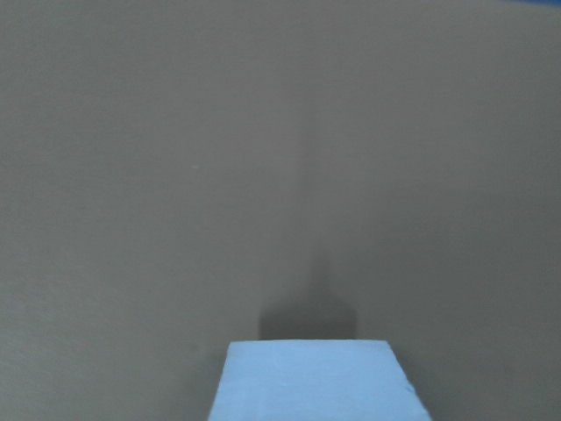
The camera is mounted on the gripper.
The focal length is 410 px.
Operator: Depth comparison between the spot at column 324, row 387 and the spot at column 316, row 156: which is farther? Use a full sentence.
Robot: Between the spot at column 324, row 387 and the spot at column 316, row 156, the one lying at greater depth is the spot at column 316, row 156.
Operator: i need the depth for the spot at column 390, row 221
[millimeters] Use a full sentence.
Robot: The range from the camera to the spot at column 390, row 221 is 169 millimeters.
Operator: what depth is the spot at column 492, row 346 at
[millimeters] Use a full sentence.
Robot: The camera's distance to the spot at column 492, row 346 comes out to 176 millimeters.
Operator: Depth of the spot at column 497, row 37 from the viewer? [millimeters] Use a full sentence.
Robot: As far as I can tell, the spot at column 497, row 37 is 161 millimeters from the camera.
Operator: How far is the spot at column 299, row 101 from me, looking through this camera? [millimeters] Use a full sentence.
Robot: The spot at column 299, row 101 has a depth from the camera of 163 millimeters.
